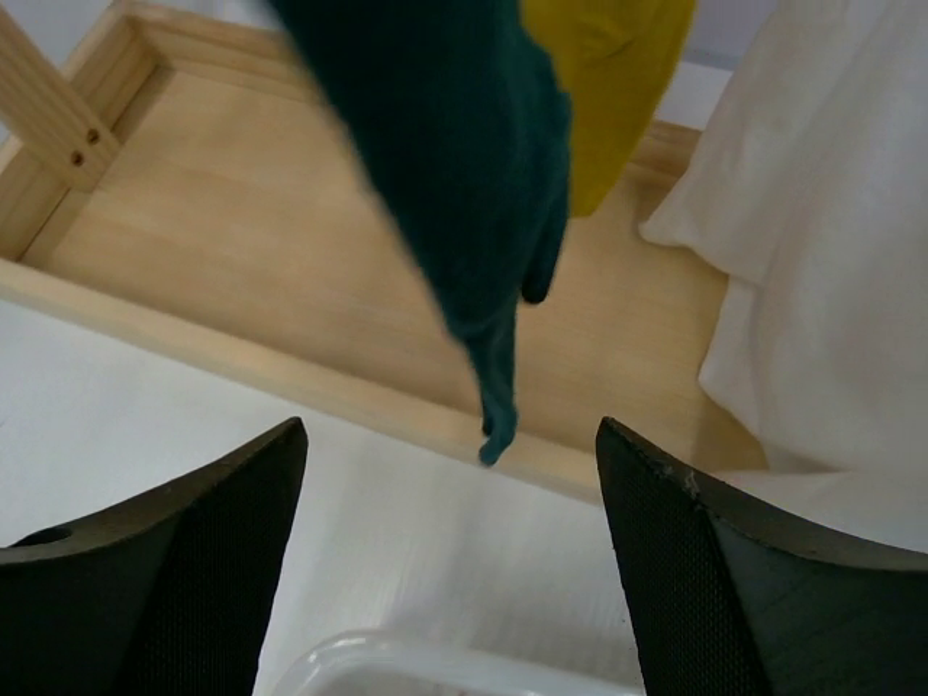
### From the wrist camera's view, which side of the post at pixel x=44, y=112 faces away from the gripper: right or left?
left

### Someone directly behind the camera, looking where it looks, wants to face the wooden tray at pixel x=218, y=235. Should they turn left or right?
left

